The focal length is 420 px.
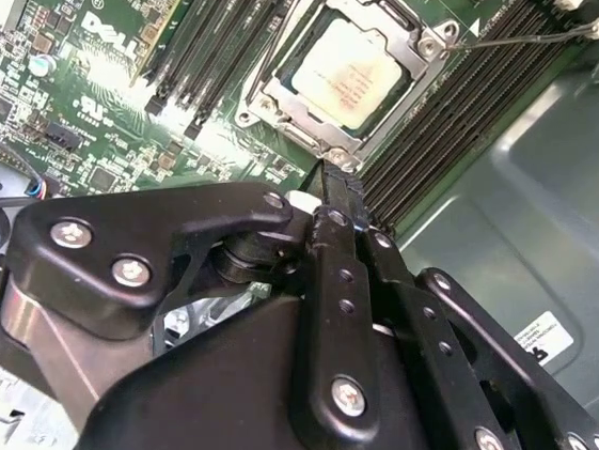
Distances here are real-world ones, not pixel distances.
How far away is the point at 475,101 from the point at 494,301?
0.349 feet

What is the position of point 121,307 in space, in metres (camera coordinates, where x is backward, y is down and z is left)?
(-0.067, 0.013, 0.028)

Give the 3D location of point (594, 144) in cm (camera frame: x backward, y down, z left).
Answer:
(-18.7, -3.6, -13.3)

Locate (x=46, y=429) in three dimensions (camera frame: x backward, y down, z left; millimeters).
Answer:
(-217, 104, 129)

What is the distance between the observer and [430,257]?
238mm

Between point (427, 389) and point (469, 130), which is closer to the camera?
point (427, 389)

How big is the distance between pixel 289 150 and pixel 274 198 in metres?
0.12

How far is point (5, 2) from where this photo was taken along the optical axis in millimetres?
181

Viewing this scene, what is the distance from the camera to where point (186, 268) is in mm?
99

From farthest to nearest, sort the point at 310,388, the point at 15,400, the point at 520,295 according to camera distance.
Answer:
the point at 15,400 > the point at 520,295 > the point at 310,388

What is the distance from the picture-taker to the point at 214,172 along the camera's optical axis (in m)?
0.24

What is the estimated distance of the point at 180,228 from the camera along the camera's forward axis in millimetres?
88

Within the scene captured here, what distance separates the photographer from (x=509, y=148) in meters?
0.23

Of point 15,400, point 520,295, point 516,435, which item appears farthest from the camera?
point 15,400

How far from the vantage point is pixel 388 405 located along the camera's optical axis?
0.250 ft

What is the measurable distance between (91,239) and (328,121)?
0.535 feet

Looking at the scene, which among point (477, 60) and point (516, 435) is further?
point (477, 60)

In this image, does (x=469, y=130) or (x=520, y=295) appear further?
(x=469, y=130)

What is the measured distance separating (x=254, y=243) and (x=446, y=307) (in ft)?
0.18

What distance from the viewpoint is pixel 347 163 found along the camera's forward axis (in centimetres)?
23.5

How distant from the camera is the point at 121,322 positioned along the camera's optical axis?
69mm

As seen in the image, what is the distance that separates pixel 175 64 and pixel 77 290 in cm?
16.2

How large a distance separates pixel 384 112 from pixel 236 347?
0.17 metres
